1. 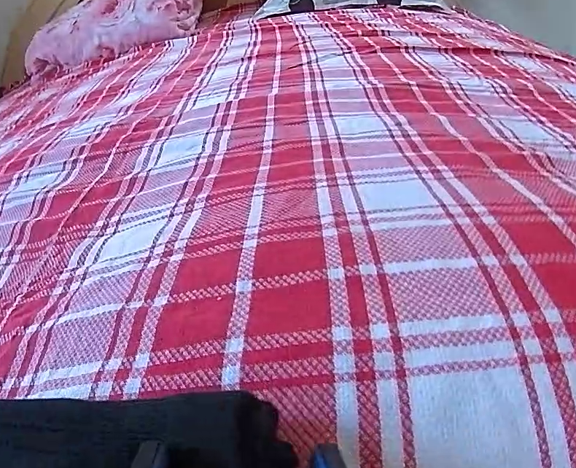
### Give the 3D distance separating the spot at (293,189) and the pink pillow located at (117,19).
approximately 117.4 centimetres

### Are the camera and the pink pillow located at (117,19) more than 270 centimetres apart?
no

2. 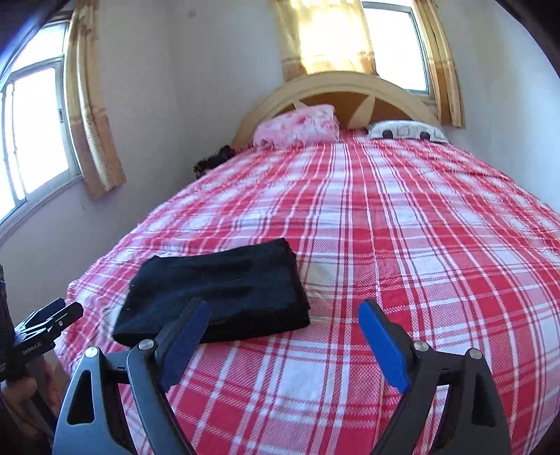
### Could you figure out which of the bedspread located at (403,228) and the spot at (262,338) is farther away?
the bedspread located at (403,228)

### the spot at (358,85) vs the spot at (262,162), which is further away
the spot at (358,85)

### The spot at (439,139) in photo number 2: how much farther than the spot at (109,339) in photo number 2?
approximately 77.3 centimetres

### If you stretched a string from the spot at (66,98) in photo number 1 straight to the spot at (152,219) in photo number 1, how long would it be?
approximately 70.5 centimetres

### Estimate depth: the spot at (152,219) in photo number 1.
approximately 30.2 centimetres

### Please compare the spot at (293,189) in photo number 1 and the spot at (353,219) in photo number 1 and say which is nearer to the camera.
the spot at (353,219) in photo number 1

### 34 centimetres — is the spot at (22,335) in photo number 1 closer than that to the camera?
yes

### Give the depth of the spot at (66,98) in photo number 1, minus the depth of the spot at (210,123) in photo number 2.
-94.3 centimetres

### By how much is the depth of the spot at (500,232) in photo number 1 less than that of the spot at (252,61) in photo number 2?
118.3 centimetres

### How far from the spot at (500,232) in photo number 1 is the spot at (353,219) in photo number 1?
approximately 7.7 centimetres

